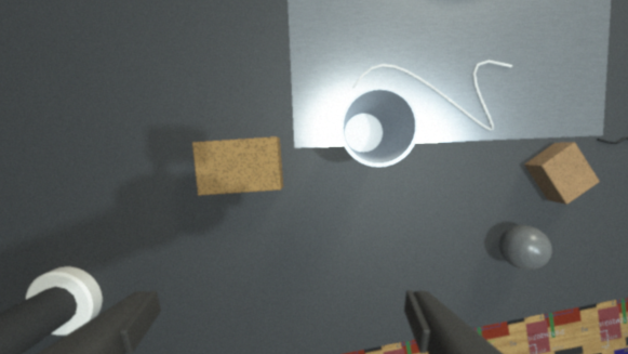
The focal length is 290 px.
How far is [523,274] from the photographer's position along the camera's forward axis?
16.34 inches

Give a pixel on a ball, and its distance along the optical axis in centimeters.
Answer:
(525,247), 35.9 centimeters

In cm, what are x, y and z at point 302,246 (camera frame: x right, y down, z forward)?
(-1.7, 9.7, 41.1)

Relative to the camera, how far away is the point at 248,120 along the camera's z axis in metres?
0.40

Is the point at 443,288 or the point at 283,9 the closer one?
the point at 283,9

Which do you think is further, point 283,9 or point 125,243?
point 125,243

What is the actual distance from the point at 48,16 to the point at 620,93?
759mm

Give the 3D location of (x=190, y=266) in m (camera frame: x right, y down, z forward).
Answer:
(-0.174, 0.126, 0.413)

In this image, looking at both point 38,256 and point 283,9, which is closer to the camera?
point 283,9

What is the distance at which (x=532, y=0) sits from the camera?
1.259ft

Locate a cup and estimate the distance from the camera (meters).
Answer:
(378,126), 0.393 meters

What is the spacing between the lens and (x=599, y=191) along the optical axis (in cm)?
40.5

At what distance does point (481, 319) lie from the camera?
42.1 centimetres

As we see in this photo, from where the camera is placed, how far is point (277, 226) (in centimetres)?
40.8

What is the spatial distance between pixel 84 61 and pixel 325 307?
463mm

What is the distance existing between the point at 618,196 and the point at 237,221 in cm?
53.1

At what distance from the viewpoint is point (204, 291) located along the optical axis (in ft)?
1.36

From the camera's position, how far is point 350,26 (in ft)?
1.27

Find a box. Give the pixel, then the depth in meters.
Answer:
(238, 166), 0.364 meters

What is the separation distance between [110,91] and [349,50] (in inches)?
12.56
